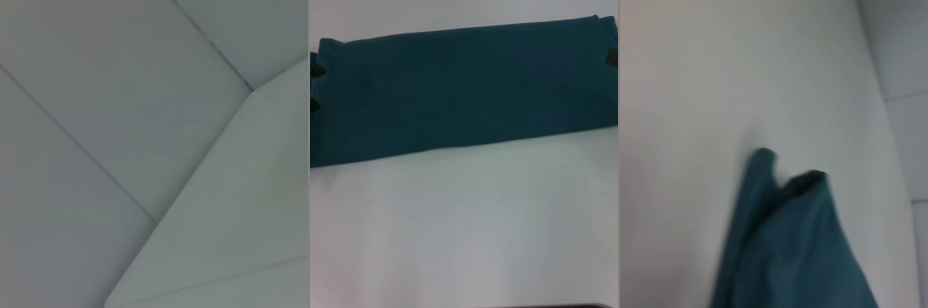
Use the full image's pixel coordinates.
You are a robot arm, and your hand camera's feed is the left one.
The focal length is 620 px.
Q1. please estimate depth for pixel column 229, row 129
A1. Approx. 1306 millimeters.

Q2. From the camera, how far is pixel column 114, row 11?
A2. Approx. 1250 millimeters.

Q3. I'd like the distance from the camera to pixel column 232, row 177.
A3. Approx. 1036 millimeters.

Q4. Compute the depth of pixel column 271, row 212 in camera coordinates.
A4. Approx. 794 millimeters.

